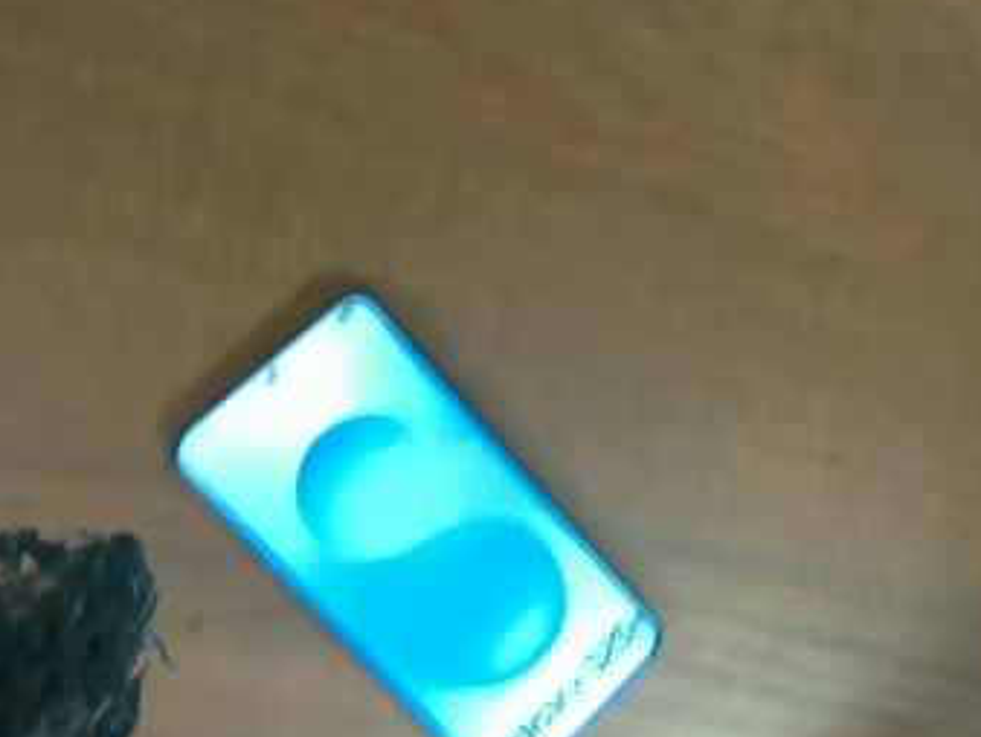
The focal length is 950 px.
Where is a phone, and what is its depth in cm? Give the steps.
Position in the image: (343, 459)
Edges: (259, 368), (593, 715)
Apparent span = sqrt((593 - 259)**2 + (715 - 368)**2) = 482 px
True span ~ 15.6 cm
Depth = focal length * true span / apparent span = 950 * 15.6 / 482 = 30.7 cm
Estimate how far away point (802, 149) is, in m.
0.352
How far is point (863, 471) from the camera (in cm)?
35.4
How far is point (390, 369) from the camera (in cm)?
29.4
